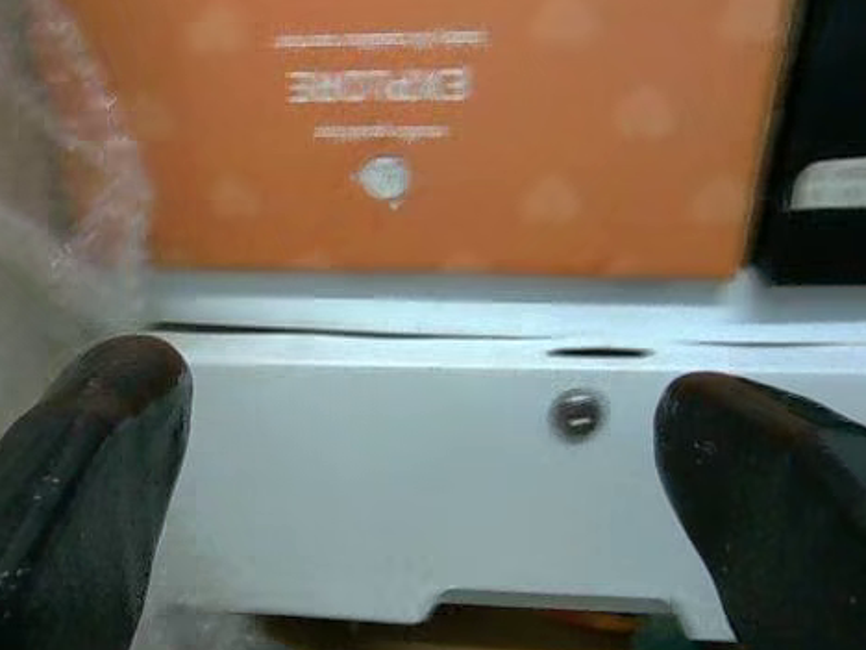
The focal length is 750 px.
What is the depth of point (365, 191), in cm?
30.0
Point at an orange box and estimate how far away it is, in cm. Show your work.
Pixel: (359, 87)
Edges: (111, 90), (774, 90)
Apparent size = 774 − 111 = 663 px
True size ≈ 24.5 cm
Distance from the camera = focal length × true size / apparent size = 750 × 24.5 / 663 = 27.7 cm
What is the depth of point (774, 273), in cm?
28.9
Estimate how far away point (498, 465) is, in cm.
33.0
